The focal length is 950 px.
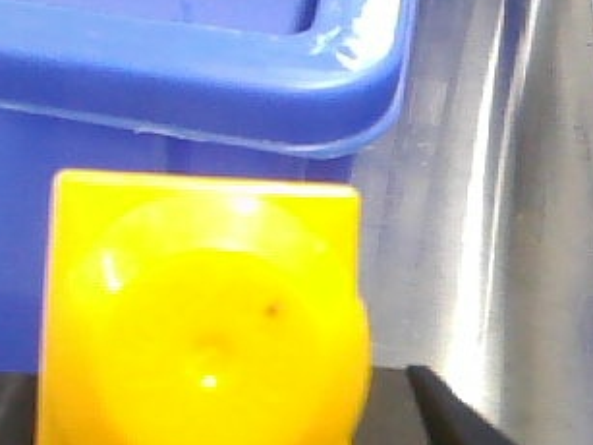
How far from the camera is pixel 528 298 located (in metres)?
0.37

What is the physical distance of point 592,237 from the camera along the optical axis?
0.39 meters

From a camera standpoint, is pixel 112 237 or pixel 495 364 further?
pixel 495 364

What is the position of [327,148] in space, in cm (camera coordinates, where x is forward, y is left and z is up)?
(18.1, -0.6, 1.4)

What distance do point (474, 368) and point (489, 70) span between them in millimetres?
190

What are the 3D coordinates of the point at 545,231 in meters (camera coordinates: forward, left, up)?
(0.395, -0.097, -0.003)

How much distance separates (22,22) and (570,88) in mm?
342

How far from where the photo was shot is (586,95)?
464 mm

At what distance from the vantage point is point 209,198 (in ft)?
0.29

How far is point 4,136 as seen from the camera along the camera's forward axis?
0.20 metres

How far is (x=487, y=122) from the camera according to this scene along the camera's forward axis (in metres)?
0.45

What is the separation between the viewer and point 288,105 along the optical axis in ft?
0.57

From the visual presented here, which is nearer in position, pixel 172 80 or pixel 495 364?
pixel 172 80

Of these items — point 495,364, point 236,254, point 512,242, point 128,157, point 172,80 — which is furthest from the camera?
point 512,242

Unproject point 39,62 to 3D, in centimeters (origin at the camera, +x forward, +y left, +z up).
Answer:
(17.7, 4.9, 3.0)

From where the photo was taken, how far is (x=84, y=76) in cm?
17.7

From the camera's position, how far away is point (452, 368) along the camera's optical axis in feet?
1.11

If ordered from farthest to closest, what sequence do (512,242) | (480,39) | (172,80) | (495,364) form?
(480,39), (512,242), (495,364), (172,80)

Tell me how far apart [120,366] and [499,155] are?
365 mm

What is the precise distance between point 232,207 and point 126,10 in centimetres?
42.3

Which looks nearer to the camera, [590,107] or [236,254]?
[236,254]

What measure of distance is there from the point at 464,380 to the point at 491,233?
3.05 inches
